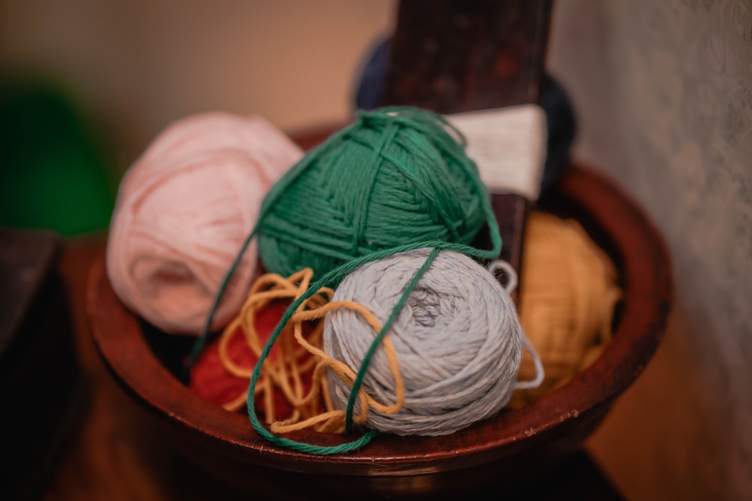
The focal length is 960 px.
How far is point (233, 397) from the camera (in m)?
0.42
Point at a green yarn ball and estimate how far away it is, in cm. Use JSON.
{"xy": [374, 193], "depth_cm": 39.4}
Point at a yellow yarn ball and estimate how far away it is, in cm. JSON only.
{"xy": [563, 301], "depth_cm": 45.6}
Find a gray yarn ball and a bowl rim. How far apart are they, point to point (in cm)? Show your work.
Gray yarn ball: pixel (430, 342), depth: about 35.2 cm
Bowl rim: pixel (420, 450), depth: about 35.7 cm
Offset across the image: about 4.1 cm
Depth offset = 35.7 - 35.2 = 0.5 cm
Distance = sqrt(offset across the image^2 + depth offset^2) = sqrt(4.1^2 + 0.5^2) = 4.1 cm
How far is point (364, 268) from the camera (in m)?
0.38
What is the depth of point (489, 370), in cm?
35.7
